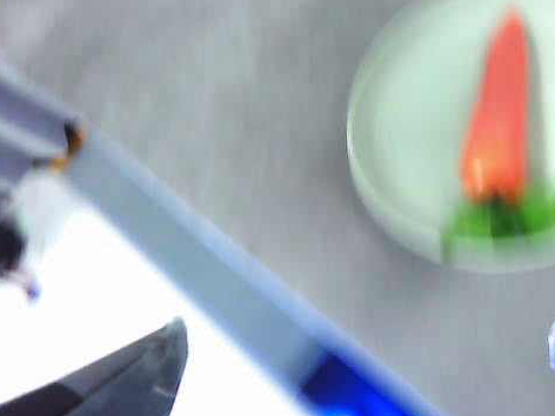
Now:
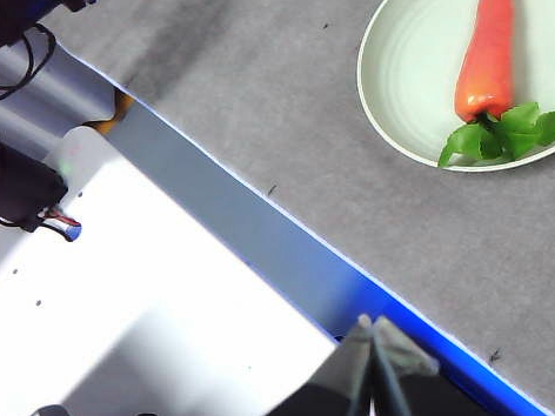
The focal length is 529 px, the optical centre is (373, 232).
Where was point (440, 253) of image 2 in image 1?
[443, 346]
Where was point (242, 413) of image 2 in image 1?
out of view
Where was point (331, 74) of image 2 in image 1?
[317, 123]
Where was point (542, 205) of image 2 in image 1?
out of view
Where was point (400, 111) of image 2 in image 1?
[396, 171]
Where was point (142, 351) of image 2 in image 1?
out of view
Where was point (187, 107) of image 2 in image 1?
[157, 155]
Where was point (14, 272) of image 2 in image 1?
out of view
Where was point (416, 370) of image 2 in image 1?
on the gripper
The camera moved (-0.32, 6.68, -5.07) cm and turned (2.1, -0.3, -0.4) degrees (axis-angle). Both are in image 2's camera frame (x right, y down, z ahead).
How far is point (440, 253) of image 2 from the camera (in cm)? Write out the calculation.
Match in image 1: (443, 346)
Lens distortion: small
Without the rotation = (443, 346) rotated by (-2.1, 0.3, 0.4) degrees = (446, 367)
Disparity in y = 367 - 253 = 114 px
Pixels from centre = 367 - 232 = 135 px
Depth = (focal length * move down - pixels from centre * move ahead) / disparity = (529 * 6.68 - 135 * (-5.07)) / 114 = (3533.72 - (-684.45)) / 114 = 4218.17 / 114 = 37.0 cm
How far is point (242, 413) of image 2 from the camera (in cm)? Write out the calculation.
Match in image 1: out of view, so can't triangulate
Depth by eye ≈ 37.9 cm
